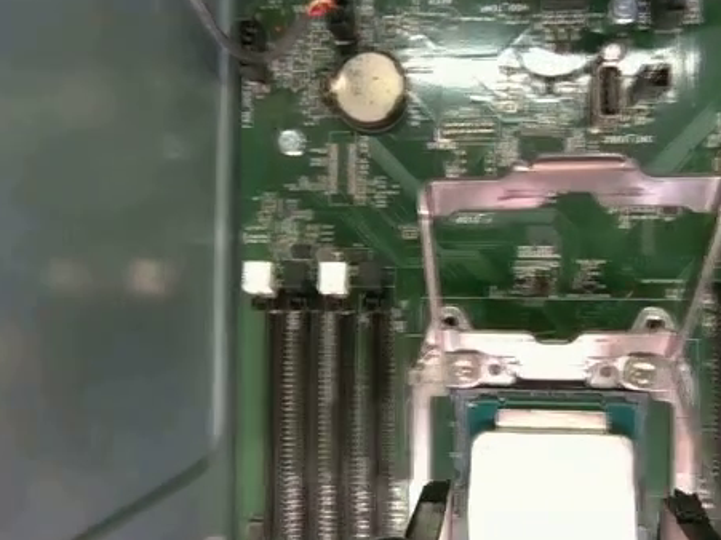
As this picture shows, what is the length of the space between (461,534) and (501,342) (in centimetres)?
5.3

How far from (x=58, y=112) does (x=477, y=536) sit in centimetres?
14.0

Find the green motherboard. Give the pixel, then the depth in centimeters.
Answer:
[389, 192], 18.1 centimeters

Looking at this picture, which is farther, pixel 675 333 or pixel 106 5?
pixel 675 333

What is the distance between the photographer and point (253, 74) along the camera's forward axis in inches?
7.50

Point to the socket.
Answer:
(458, 481)

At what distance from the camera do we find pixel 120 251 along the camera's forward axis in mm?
139

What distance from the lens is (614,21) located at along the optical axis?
0.552 ft

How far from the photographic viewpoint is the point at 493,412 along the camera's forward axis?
16.7 centimetres

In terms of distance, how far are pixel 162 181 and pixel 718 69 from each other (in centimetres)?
14.8

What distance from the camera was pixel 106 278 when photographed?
13.4cm

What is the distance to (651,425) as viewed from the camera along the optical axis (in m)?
0.160

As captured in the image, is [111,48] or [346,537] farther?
[346,537]

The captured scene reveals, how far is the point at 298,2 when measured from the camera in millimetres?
189

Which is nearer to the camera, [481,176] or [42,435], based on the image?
[42,435]

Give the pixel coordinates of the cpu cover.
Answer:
(573, 186)

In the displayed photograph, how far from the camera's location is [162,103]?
6.11 inches

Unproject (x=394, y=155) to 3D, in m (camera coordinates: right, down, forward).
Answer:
(0.010, -0.033, 0.181)

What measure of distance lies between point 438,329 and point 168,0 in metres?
0.108

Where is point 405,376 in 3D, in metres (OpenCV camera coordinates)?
(0.013, 0.030, 0.178)
